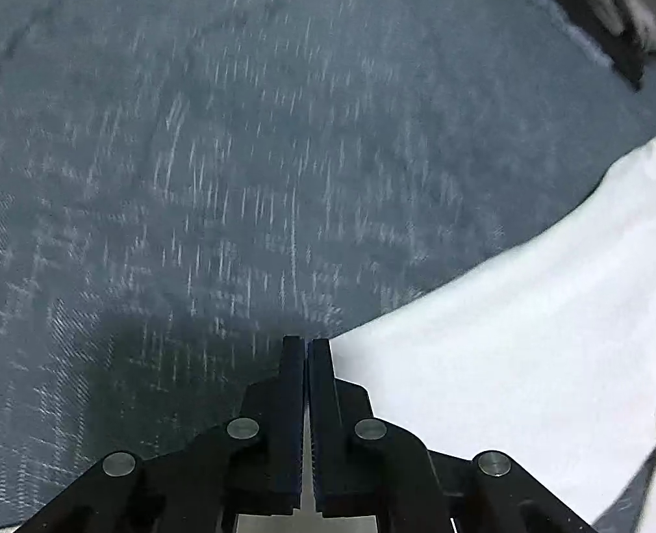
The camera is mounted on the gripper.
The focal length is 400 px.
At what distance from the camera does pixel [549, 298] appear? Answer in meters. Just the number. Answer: 0.182
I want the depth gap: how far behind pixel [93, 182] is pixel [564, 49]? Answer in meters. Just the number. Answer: 0.206
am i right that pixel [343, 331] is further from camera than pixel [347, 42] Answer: No
